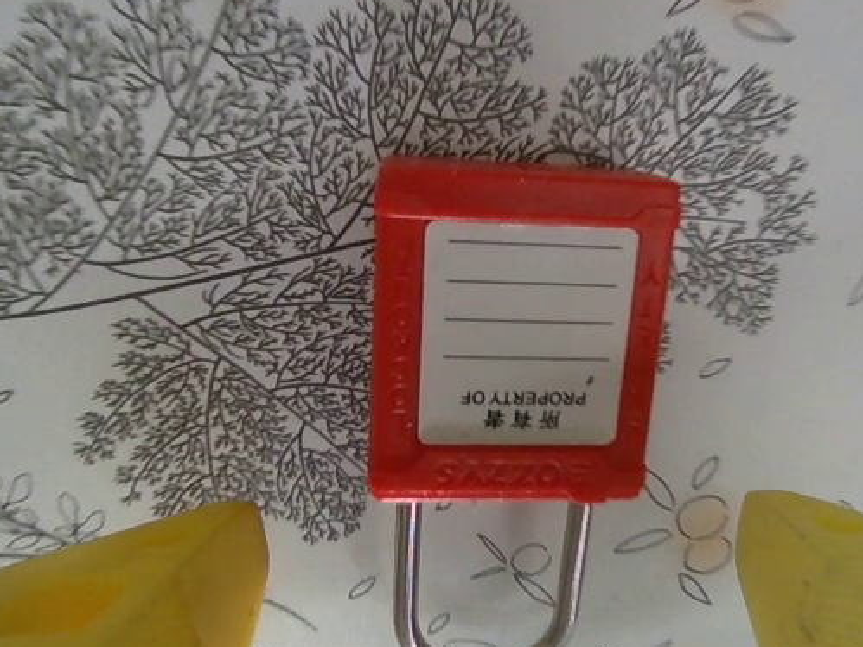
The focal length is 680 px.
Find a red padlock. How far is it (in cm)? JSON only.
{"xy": [524, 329], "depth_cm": 8.7}
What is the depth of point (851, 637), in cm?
6.6
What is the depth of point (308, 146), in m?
0.098
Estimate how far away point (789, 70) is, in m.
0.103
